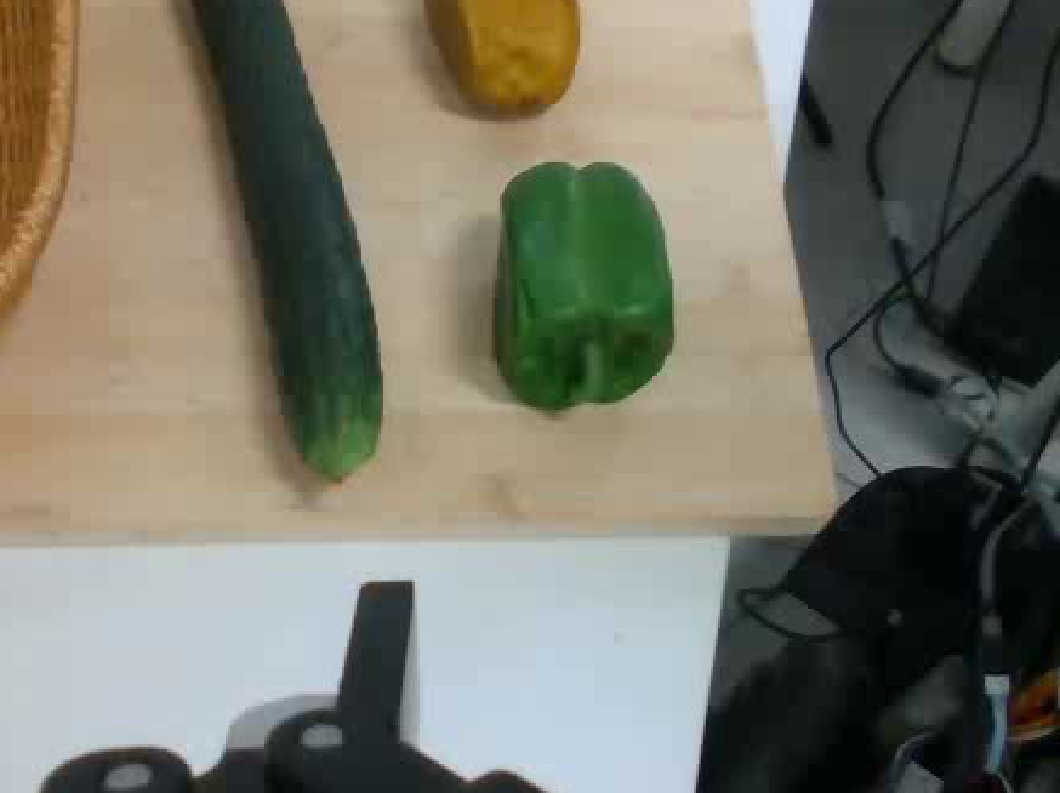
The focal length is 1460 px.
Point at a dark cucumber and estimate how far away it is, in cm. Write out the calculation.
Position in the image: (289, 180)
Opposite edges: (241, 180), (334, 159)
Apparent size = √((334 - 241)² + (180 - 159)²) = 95 px
Actual size ≈ 3.7 cm
Depth = focal length × actual size / apparent size = 1460 × 3.7 / 95 = 56.9 cm
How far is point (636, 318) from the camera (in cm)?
52.8
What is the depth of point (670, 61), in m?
0.659
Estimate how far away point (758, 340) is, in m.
0.601
